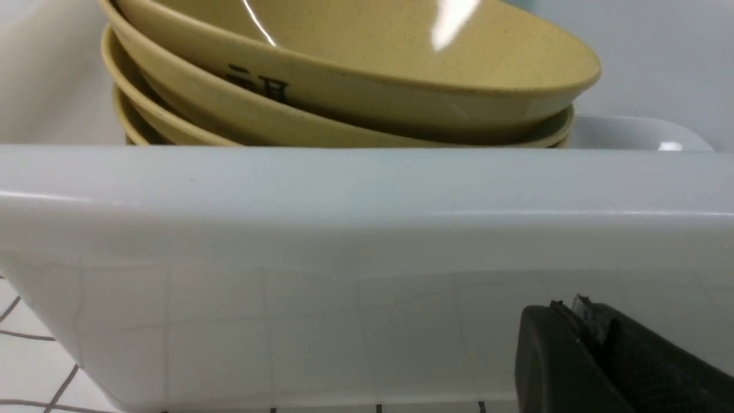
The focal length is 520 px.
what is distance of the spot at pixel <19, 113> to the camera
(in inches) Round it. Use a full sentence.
Measured from the camera, the spot at pixel <19, 113> is 8 inches away.

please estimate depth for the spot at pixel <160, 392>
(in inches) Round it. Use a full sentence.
Looking through the camera, the spot at pixel <160, 392> is about 8 inches away.

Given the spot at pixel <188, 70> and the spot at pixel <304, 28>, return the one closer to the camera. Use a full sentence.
Of the spot at pixel <304, 28> and the spot at pixel <188, 70>, the one nearer the lens is the spot at pixel <188, 70>.

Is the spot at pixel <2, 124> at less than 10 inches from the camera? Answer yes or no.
Yes.

